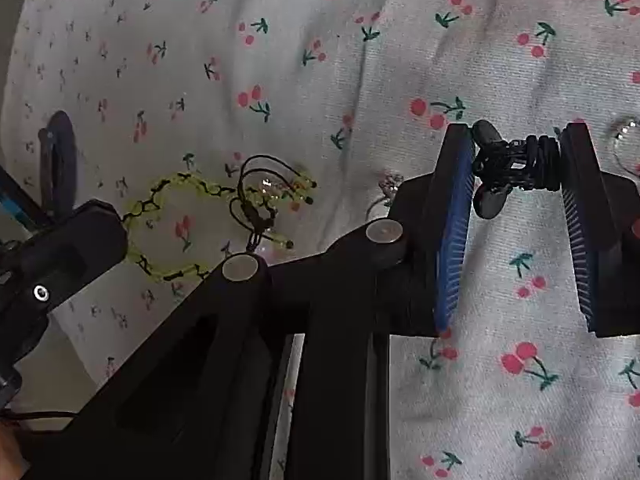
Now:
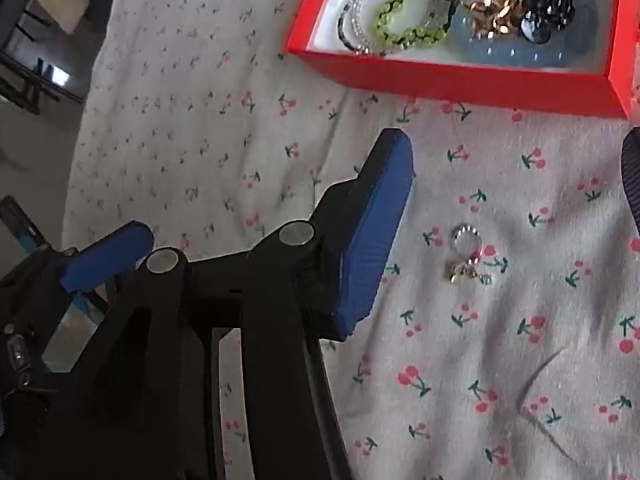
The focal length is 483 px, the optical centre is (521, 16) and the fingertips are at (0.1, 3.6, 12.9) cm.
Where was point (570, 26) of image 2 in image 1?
out of view
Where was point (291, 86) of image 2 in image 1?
out of view
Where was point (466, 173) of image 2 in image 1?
[639, 35]
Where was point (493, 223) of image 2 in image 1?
out of view
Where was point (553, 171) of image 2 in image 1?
out of view
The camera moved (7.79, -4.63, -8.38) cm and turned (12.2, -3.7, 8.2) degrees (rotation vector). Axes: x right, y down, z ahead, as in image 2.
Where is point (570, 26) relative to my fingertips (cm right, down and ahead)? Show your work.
Match in image 1: out of view, so can't triangulate
Depth by eye ≈ 21.3 cm
Right of the camera = (x − centre x) × depth ÷ focal length = (570 − 521) × 21.3 ÷ 483 = 2.2 cm
Down from the camera = (y − centre y) × depth ÷ focal length = (26 − 16) × 21.3 ÷ 483 = 0.4 cm
From the fingertips = (right, down, depth) − fingertips = (2.2, 0.4, 21.3) − (0.1, 3.6, 12.9) = (2.1, -3.2, 8.4) cm
Would the fingertips close on that exact spot? no
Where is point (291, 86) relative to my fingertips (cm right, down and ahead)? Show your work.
Match in image 1: out of view, so can't triangulate
Depth by eye ≈ 29.5 cm
Right of the camera ≈ -15.4 cm
Down from the camera ≈ 4.7 cm
From the fingertips = (right, down, depth) − fingertips = (-15.4, 4.7, 29.5) − (0.1, 3.6, 12.9) = (-15.5, 1.1, 16.6) cm
Would the fingertips close on that exact spot? no
